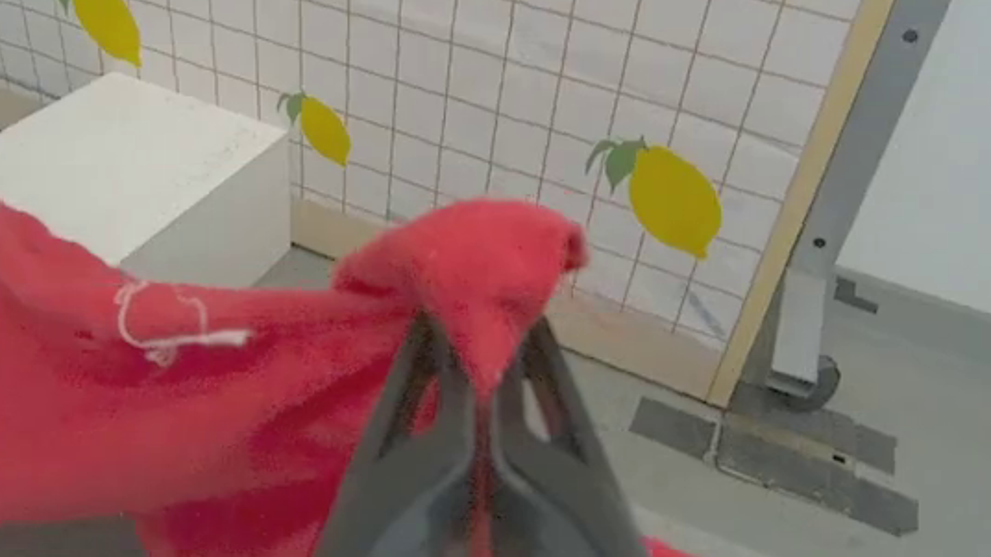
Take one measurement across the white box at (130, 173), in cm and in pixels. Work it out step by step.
Physical size ≈ 28.0 cm
Opposite edges: (4, 129), (288, 228)
Size in pixels = √((288 - 4)² + (228 - 129)²) = 301 px
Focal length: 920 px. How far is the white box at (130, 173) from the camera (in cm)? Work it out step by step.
Depth = focal length · physical size / size in pixels = 920 · 28.0 / 301 = 85.6 cm
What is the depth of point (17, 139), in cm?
84.2
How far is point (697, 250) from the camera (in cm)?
76.2
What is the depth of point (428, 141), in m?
0.821
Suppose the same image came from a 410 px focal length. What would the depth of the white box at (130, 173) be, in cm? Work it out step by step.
Depth = focal length · physical size / size in pixels = 410 · 28.0 / 301 = 38.1 cm
